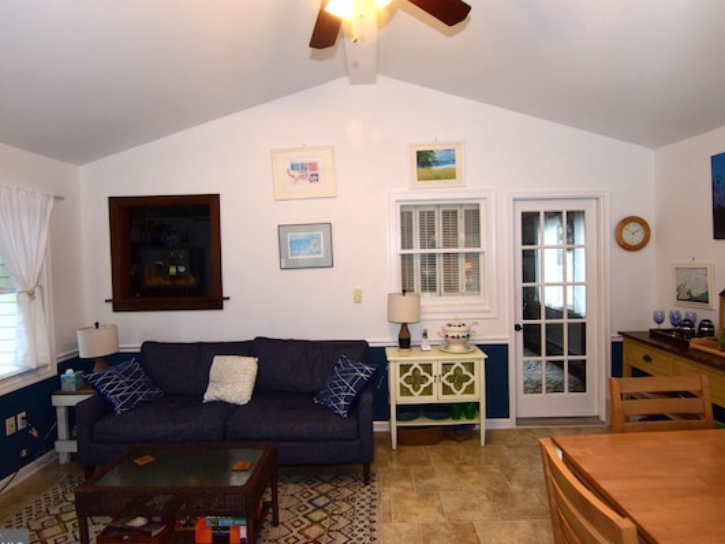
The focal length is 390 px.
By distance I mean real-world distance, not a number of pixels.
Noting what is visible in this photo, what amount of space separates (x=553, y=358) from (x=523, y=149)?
1.90m

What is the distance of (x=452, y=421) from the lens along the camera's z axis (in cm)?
312

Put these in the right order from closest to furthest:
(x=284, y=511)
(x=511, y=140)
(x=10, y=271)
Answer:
(x=284, y=511) → (x=10, y=271) → (x=511, y=140)

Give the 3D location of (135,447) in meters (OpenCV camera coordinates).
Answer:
(-1.34, 1.04, 2.34)

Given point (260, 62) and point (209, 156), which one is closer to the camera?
point (260, 62)

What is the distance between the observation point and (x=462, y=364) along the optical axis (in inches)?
122

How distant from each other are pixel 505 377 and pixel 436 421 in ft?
2.57

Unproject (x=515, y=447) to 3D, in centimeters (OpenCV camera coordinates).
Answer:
(122, 139, 307)

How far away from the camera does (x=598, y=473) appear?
4.27 ft

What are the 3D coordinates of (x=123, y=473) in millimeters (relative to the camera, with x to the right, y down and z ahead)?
(-1236, 1043, 2056)

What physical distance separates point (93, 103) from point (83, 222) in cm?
133

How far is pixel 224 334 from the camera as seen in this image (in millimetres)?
3537

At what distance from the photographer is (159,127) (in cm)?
330

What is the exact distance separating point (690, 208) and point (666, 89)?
1.08 metres

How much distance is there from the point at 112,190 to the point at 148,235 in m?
0.48

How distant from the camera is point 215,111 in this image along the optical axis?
3311mm

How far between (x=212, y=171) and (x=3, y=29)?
1661 mm

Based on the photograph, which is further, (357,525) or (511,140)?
(511,140)

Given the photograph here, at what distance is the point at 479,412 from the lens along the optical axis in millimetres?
3122

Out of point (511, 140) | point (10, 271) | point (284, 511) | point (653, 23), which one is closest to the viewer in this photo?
point (653, 23)

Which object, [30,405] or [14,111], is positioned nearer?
[14,111]

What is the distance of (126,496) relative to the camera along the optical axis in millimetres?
1872

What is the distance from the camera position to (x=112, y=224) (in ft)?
11.6
